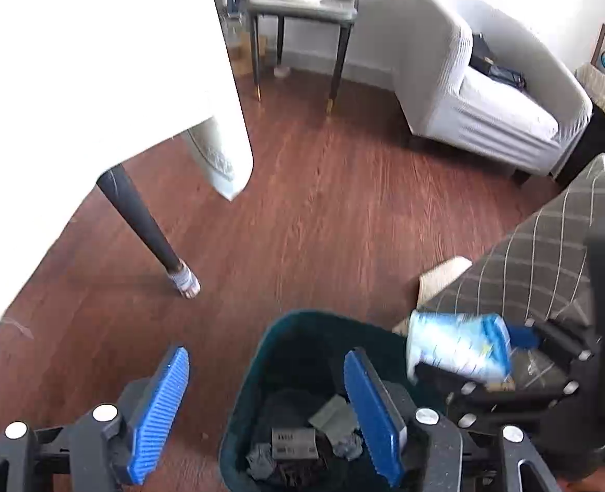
The camera depth at the teal bin near (266, 486) is 0.411 meters.
From the spot at (204, 160) to the spot at (190, 417) it is 0.438 meters.
Measured from the camera, the spot at (190, 417) is 0.488 meters away.
The distance between the lens and the spot at (502, 176) is 1.155 meters.
The spot at (5, 198) sits 0.129 meters from the camera.
